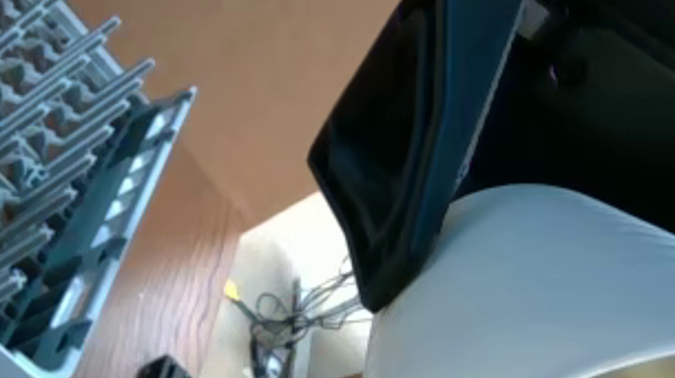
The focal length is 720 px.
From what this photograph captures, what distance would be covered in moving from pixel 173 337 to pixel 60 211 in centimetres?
17.6

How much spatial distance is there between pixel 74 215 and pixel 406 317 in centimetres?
59.2

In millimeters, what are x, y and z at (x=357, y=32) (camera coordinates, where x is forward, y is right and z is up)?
(880, 24, 187)

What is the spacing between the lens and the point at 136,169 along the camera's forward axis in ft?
2.217

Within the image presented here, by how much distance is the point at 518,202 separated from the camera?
132mm

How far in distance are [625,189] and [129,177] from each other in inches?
21.69

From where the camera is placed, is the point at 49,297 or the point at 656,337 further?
the point at 49,297

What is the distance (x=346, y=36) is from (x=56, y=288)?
0.479 metres

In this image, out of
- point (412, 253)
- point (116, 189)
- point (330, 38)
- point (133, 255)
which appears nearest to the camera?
point (412, 253)

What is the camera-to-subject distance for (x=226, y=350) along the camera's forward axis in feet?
7.279

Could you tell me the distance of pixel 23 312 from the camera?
54.1 cm

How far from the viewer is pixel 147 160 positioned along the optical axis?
0.683 meters

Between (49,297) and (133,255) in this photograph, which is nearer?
(49,297)

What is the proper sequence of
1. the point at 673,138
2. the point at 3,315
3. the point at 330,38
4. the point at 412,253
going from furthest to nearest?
the point at 330,38, the point at 3,315, the point at 673,138, the point at 412,253

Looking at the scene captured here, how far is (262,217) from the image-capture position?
1007 millimetres

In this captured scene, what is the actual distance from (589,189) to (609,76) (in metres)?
0.029

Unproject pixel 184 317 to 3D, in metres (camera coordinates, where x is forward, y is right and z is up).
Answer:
(0.761, -0.163, -0.138)

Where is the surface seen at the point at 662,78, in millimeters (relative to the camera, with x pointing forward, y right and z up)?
(164, 73, 25)

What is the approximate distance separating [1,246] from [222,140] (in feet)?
1.368

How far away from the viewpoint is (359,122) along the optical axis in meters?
0.172

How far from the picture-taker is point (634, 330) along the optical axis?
0.229ft

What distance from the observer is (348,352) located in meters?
2.874
